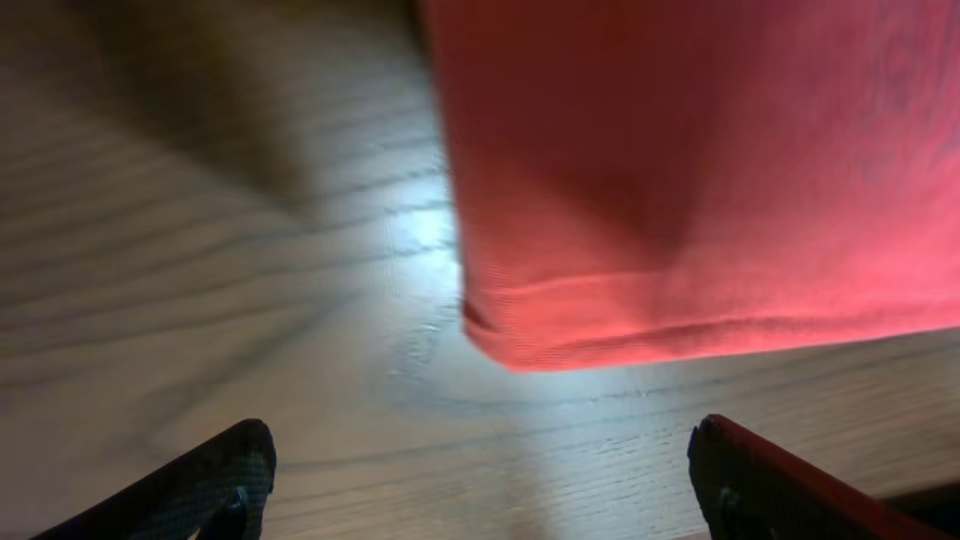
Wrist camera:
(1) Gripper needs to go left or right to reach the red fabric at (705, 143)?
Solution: The red fabric at (705, 143)? right.
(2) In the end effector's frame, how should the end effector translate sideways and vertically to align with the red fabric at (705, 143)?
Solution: Move 56 millimetres to the right and 47 millimetres up.
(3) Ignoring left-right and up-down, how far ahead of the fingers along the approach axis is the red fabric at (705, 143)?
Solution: The red fabric at (705, 143): 52 millimetres.
